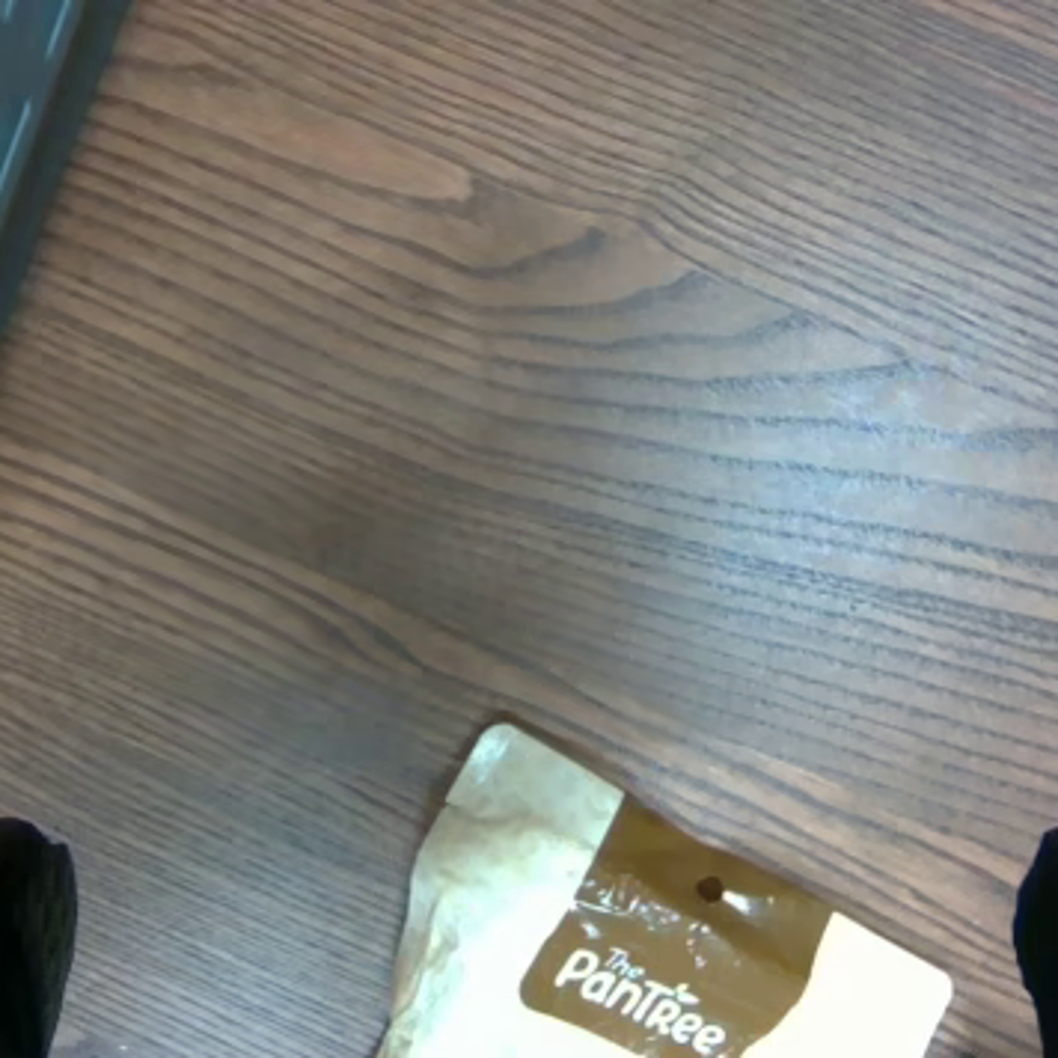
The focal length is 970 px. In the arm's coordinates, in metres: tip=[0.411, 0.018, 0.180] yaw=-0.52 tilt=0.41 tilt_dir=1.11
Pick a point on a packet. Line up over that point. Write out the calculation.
Packet: at (607, 949)
Spot straight below the gripper: (539, 626)
Offset right in the picture ~ 0.019 m
Offset up in the picture ~ -0.086 m
Picture right, in the arm's axes = (cos(yaw), sin(yaw)) = (cos(-0.52), sin(-0.52)) = (0.868, -0.497)
Picture up, in the arm's axes = (-sin(yaw), cos(yaw)) = (0.497, 0.868)
Move = offset right * picture right + offset up * picture up = 0.019 * (0.868, -0.497) + (-0.086) * (0.497, 0.868) = (-0.026, -0.084) m
New position = tip + move = (0.411, 0.018) + (-0.026, -0.084) = (0.385, -0.066) m
Distance to move = sqrt((-0.026)**2 + (-0.084)**2) = 0.088 m
Already lined up (within 0.02 m)? 0.088 >= 0.02, so no
